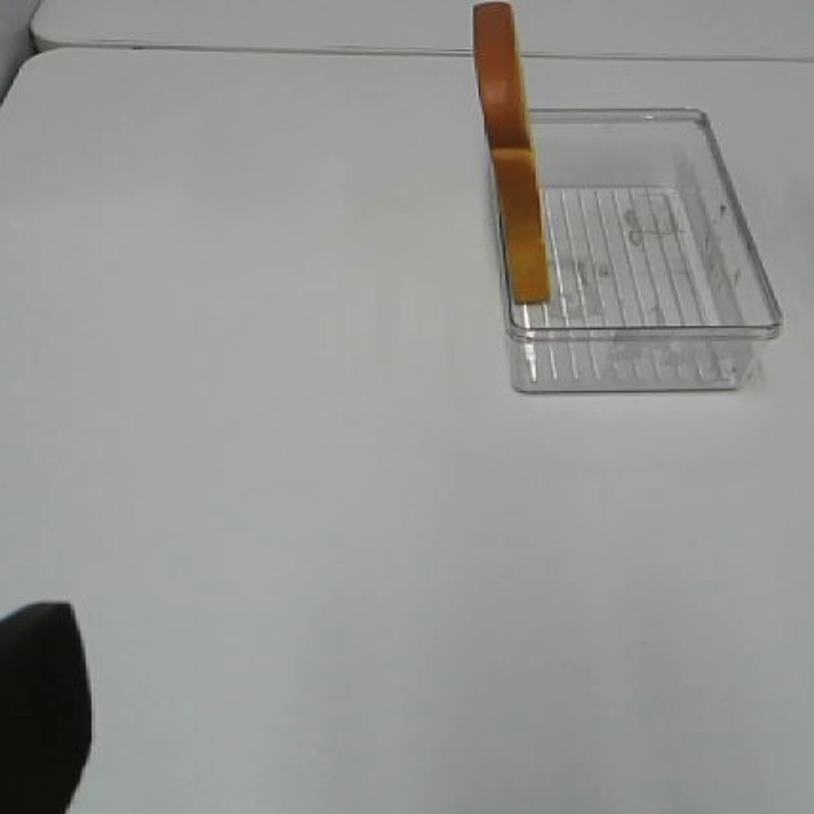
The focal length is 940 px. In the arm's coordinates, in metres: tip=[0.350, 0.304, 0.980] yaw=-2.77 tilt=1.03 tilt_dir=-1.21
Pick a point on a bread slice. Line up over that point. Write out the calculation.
Bread slice: pixel (517, 172)
Where the gripper would land: below the picture
Offset right in the picture ≈ 0.032 m
Offset up in the picture ≈ 0.328 m
Picture right, in the arm's axes = (cos(yaw), sin(yaw)) = (cos(-2.77), sin(-2.77)) = (-0.932, -0.363)
Picture up, in the arm's axes = (-sin(yaw), cos(yaw)) = (0.363, -0.932)
Move = offset right · picture right + offset up · picture up = 0.032 · (-0.932, -0.363) + 0.328 · (0.363, -0.932) = (0.089, -0.317) m
Target = tip + move = (0.350, 0.304) + (0.089, -0.317) = (0.439, -0.013) m
Length of the move = √(0.089² + (-0.317)²) = 0.329 m
Lined up before the move (within 0.02 m)? 0.329 ≥ 0.02, so no
